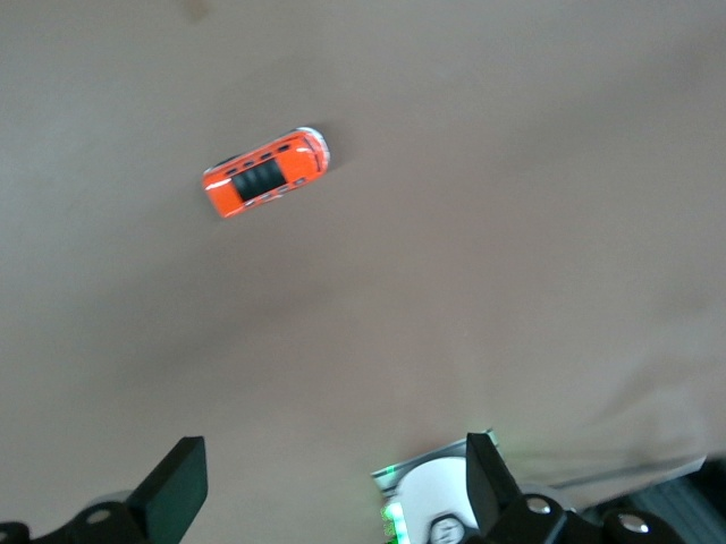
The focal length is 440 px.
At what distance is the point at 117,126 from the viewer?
0.43 metres

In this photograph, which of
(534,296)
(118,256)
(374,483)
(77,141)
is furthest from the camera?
(374,483)

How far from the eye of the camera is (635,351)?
2.037ft

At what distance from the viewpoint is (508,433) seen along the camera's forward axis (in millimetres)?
668

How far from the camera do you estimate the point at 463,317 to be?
56.9cm

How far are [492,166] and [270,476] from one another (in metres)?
0.54

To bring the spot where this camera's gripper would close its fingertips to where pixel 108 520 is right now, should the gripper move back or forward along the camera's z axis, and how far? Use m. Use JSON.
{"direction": "back", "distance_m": 0.063}

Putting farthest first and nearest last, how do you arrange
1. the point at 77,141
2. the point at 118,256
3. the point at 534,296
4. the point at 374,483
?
the point at 374,483 > the point at 534,296 > the point at 118,256 > the point at 77,141

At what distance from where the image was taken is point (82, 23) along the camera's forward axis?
392mm

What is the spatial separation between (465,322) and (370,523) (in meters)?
0.41

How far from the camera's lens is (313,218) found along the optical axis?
0.49m

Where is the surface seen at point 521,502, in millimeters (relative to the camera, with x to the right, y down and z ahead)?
(38, 55, 107)

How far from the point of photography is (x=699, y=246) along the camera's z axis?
0.56 m

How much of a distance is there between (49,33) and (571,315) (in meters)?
0.65

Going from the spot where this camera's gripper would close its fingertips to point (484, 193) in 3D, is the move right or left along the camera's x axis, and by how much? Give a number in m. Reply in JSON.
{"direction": "right", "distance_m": 0.144}

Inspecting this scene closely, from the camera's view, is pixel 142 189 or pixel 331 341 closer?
pixel 142 189

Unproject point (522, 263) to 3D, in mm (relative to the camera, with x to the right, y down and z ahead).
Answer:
(192, -17, 542)

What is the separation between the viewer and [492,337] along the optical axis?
23.10 inches

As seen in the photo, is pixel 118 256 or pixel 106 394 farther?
pixel 106 394

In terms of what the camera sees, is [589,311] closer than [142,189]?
No

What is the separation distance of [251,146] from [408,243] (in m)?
0.20

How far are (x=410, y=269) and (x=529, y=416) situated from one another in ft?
1.04

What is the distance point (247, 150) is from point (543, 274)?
382mm

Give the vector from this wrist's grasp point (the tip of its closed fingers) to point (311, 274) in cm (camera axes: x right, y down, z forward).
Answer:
(-5.5, -6.5, 35.7)

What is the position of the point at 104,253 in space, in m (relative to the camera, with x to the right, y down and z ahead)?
(-0.291, -0.026, 0.486)

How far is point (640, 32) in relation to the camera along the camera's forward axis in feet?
1.44

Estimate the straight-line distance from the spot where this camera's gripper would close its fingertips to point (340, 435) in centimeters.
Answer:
50.3
